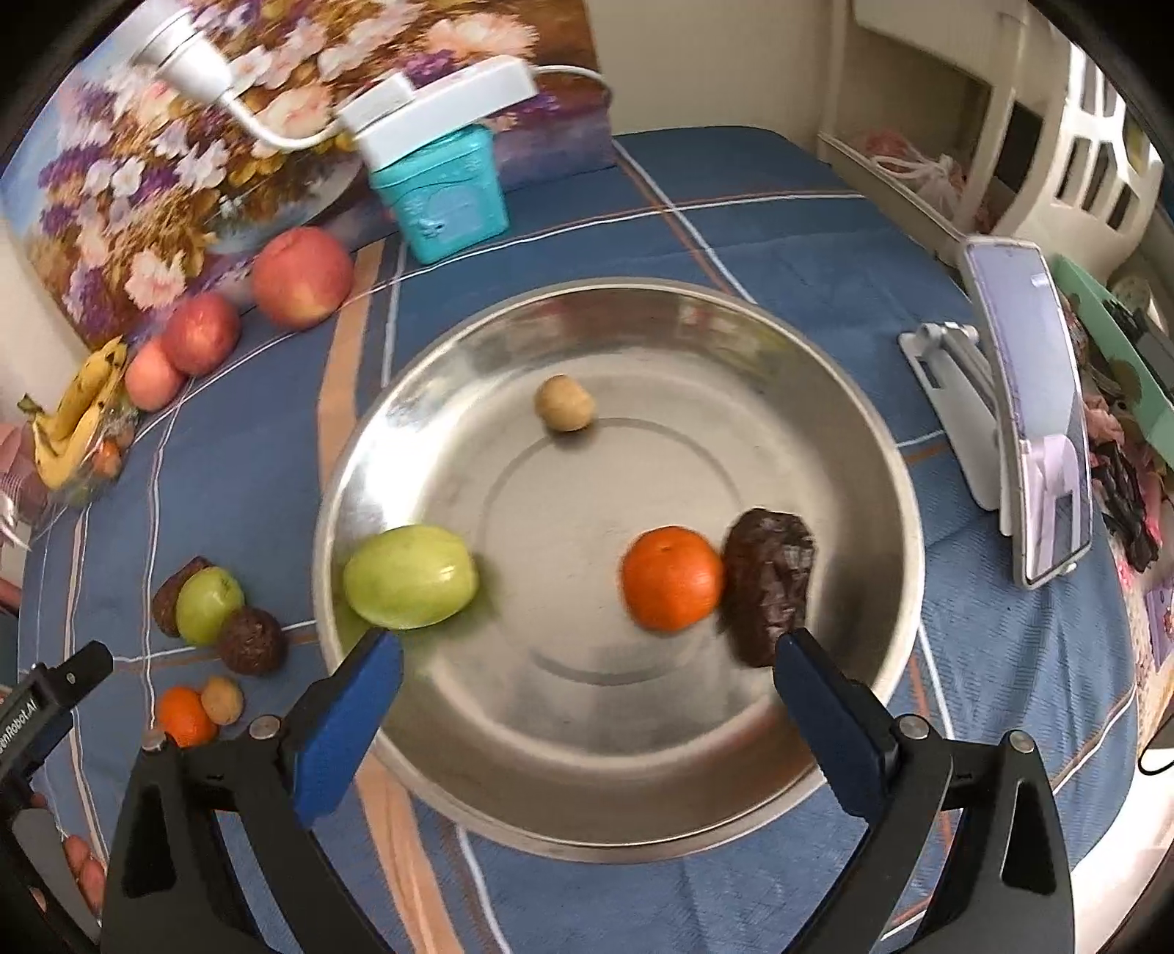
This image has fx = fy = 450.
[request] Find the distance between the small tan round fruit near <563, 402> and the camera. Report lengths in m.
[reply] About 0.18 metres from the camera.
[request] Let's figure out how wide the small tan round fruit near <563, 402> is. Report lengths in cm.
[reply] roughly 3 centimetres
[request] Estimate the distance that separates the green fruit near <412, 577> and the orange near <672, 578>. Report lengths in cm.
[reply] Looks like 9 centimetres.
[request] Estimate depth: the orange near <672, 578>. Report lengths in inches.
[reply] Roughly 5 inches.
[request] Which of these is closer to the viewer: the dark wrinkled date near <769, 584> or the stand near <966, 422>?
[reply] Closer: the dark wrinkled date
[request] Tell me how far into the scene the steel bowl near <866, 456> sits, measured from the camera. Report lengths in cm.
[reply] That's 15 centimetres.
